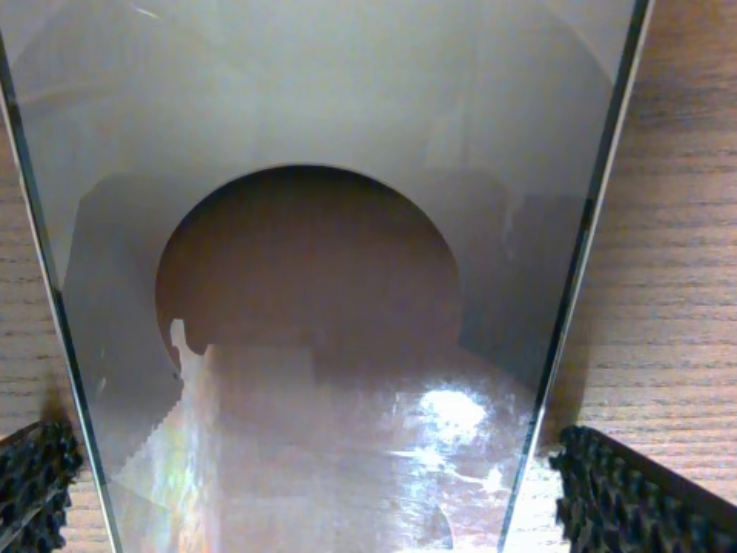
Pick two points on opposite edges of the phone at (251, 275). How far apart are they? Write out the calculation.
Real size ≈ 8.4 cm
Edges: (45, 275), (579, 275)
Apparent size = 579 - 45 = 534 px
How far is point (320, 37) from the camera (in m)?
0.062
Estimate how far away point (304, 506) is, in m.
0.097
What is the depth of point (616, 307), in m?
0.086
